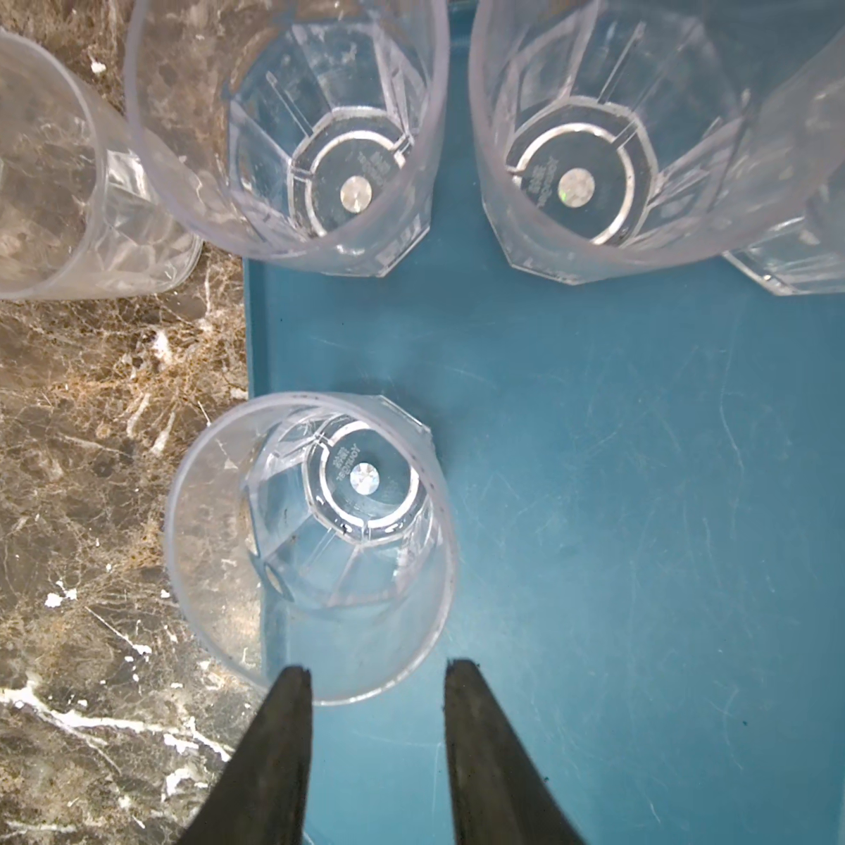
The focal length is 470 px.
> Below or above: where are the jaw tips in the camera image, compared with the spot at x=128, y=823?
above
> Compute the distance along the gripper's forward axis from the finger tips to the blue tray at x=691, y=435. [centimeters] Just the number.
11
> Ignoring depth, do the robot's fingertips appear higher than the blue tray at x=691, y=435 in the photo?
no
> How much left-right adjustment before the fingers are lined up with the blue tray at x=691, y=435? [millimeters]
right 128
